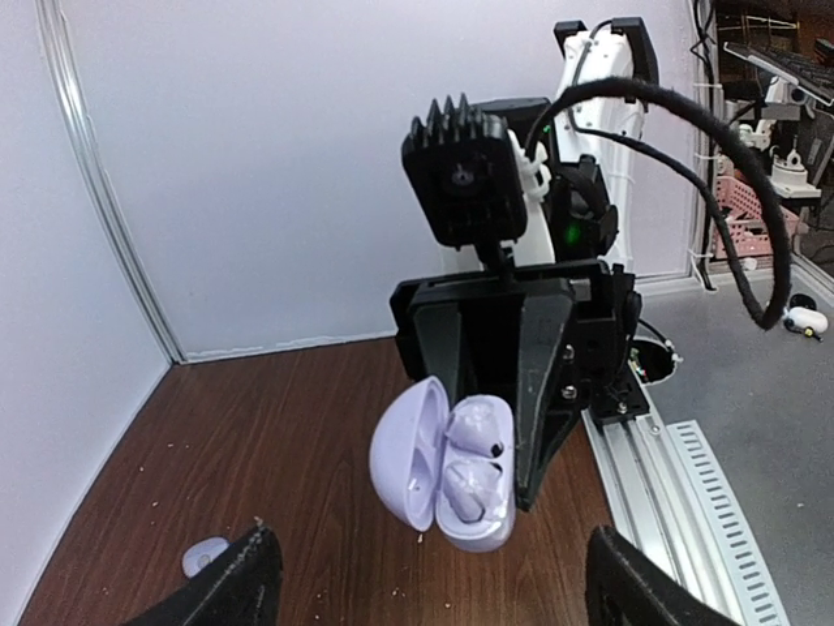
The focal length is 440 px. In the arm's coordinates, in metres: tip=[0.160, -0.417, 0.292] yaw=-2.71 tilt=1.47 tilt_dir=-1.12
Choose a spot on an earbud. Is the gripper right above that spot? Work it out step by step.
Earbud: at (473, 431)
Spot straight below the gripper: below the image
Offset right in the image: about 0.012 m
Offset up in the image: about 0.038 m
Image right, in the arm's axes = (cos(yaw), sin(yaw)) = (cos(-2.71), sin(-2.71)) = (-0.908, -0.418)
Image up, in the arm's axes = (-sin(yaw), cos(yaw)) = (0.418, -0.908)
Move = offset right * image right + offset up * image up = 0.012 * (-0.908, -0.418) + 0.038 * (0.418, -0.908) = (0.005, -0.040) m
Goal = tip + move = (0.160, -0.417) + (0.005, -0.040) = (0.165, -0.457) m
Distance to move = sqrt(0.005^2 + (-0.040)^2) = 0.040 m
Lined up (within 0.02 m)? 0.040 >= 0.02, so no
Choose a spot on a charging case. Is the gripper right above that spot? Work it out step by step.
Charging case: at (412, 450)
Spot straight below the gripper: below the image
Offset right in the image: about -0.004 m
Offset up in the image: about 0.028 m
Image right, in the arm's axes = (cos(yaw), sin(yaw)) = (cos(-2.71), sin(-2.71)) = (-0.908, -0.418)
Image up, in the arm's axes = (-sin(yaw), cos(yaw)) = (0.418, -0.908)
Move = offset right * image right + offset up * image up = -0.004 * (-0.908, -0.418) + 0.028 * (0.418, -0.908) = (0.015, -0.024) m
Goal = tip + move = (0.160, -0.417) + (0.015, -0.024) = (0.175, -0.441) m
Distance to move = sqrt(0.015^2 + (-0.024)^2) = 0.028 m
Lined up (within 0.02 m)? 0.028 >= 0.02, so no
